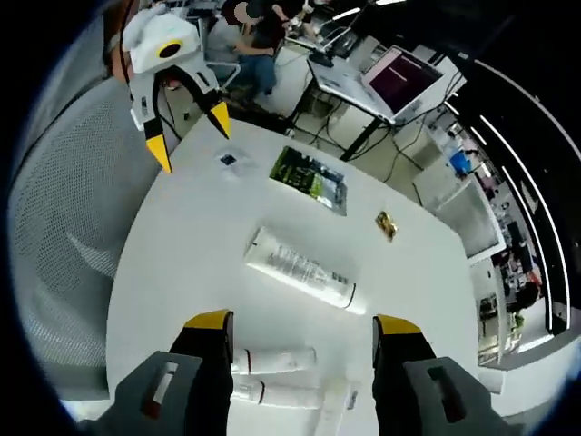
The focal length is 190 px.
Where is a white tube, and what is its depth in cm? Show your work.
Pixel: (269, 256)
Opposite edges: (301, 290), (316, 262)
Apparent size = sqrt((316 - 301)^2 + (290 - 262)^2) = 32 px
Physical size ≈ 4.2 cm
Distance = focal length * physical size / apparent size = 190 * 4.2 / 32 = 24.9 cm
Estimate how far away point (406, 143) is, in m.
2.90
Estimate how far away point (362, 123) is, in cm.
167.9
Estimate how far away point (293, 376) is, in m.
0.17
